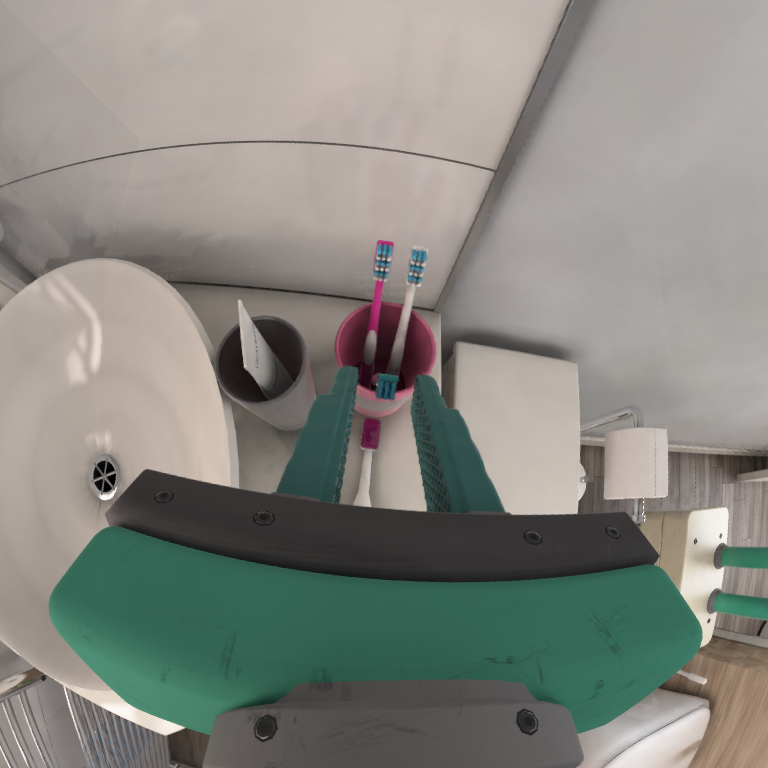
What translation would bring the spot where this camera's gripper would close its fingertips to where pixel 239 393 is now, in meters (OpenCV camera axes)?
(-0.116, 0.004, 0.064)

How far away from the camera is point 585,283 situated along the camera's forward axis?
330 mm

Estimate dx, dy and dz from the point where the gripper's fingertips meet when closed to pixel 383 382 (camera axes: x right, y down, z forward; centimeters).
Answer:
(-0.1, -0.4, -0.6)

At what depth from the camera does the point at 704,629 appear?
0.571 m

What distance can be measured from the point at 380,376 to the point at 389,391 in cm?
1.2

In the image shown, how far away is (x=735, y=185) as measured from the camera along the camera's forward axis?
0.499 ft

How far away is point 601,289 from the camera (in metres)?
0.333

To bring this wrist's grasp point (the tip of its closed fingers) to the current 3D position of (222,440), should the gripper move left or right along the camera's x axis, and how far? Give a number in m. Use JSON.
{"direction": "left", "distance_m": 0.113}

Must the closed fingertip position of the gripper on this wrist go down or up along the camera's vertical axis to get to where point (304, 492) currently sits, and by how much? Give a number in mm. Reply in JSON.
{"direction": "down", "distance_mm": 26}

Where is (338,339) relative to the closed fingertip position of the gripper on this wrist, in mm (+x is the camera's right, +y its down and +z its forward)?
(-36, -38, 69)

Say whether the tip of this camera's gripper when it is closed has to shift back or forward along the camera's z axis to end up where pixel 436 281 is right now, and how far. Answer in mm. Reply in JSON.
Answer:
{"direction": "forward", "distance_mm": 151}

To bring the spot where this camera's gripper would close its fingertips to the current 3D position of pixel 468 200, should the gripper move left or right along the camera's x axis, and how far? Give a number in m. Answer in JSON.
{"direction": "right", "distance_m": 0.064}

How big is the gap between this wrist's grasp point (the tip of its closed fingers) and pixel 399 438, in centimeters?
17.1

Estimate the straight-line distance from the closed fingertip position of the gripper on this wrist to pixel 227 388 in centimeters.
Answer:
11.3

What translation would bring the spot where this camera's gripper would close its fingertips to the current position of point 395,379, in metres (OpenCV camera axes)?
(0.006, -0.006, -0.008)

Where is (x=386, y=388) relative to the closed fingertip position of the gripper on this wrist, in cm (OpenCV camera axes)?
(0.1, -0.1, -0.6)

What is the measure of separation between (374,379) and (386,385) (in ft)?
0.338

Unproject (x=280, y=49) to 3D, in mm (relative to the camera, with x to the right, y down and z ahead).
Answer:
(-58, -188, 135)

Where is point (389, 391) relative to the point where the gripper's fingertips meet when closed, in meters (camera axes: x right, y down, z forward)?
(0.003, 0.001, -0.001)
